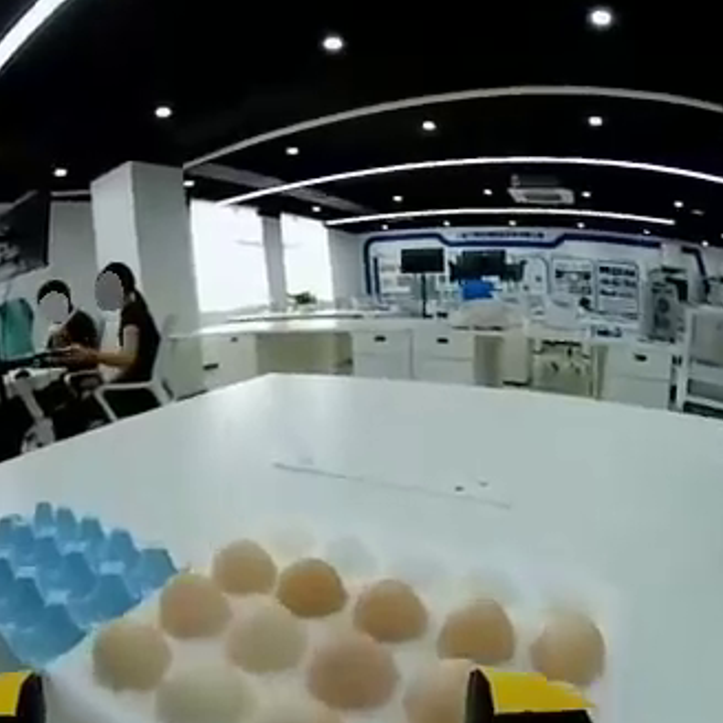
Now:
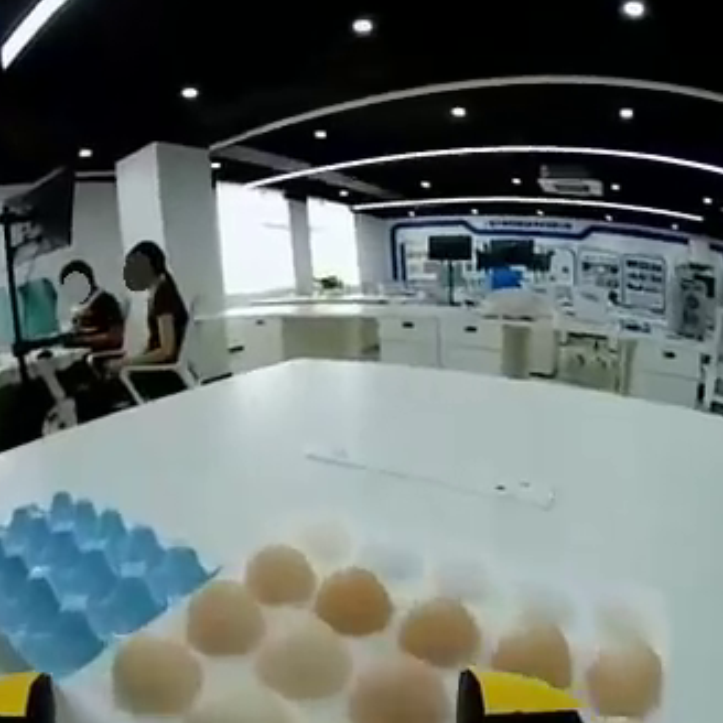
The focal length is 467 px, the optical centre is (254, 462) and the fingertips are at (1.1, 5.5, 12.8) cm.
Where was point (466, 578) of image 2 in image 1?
[418, 566]
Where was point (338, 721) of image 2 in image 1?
[297, 691]
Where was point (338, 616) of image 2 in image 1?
[296, 601]
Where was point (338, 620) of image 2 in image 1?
[296, 605]
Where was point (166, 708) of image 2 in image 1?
[140, 684]
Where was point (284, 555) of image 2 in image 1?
[247, 550]
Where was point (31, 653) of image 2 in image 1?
[21, 647]
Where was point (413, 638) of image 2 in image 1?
[365, 618]
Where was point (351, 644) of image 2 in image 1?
[309, 625]
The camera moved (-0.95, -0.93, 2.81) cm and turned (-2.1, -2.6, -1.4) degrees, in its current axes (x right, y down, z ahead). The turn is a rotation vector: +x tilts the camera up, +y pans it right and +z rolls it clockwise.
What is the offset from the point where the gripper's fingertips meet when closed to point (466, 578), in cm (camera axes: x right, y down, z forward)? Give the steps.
Match in image 1: (418, 566)
Lens distortion: too large to triangulate
Depth by eye ≈ 26.7 cm
Right of the camera ≈ 13.4 cm
Down from the camera ≈ 7.4 cm
Offset = (right, down, depth) - fingertips = (13.4, 7.4, 26.7) - (1.1, 5.5, 12.8) = (12.3, 1.9, 13.9) cm
Between the fingers? no
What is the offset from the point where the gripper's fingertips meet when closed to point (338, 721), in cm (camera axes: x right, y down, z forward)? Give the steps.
Match in image 1: (297, 691)
Lens distortion: too large to triangulate
Depth by eye ≈ 17.0 cm
Right of the camera ≈ 3.5 cm
Down from the camera ≈ 10.8 cm
Offset = (right, down, depth) - fingertips = (3.5, 10.8, 17.0) - (1.1, 5.5, 12.8) = (2.4, 5.3, 4.2) cm
Between the fingers? no
